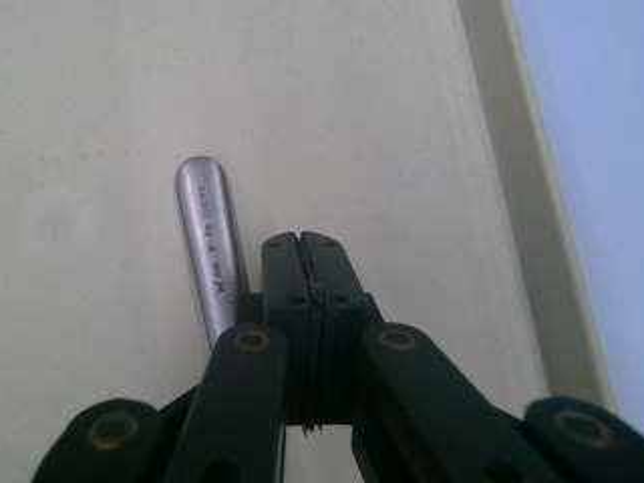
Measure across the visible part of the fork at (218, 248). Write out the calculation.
Physical size ≈ 1.4 cm
Edges: (189, 254), (239, 245)
Size in pixels = √((239 - 189)² + (254 - 245)²) = 51 px
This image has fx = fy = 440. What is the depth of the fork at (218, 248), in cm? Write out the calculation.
Distance from the camera = focal length · physical size / size in pixels = 440 · 1.4 / 51 = 12.1 cm
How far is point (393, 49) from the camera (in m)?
0.134
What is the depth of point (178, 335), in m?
0.119
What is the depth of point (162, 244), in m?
0.123
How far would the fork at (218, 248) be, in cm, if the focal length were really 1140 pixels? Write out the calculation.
Distance from the camera = focal length · physical size / size in pixels = 1140 · 1.4 / 51 = 31.3 cm
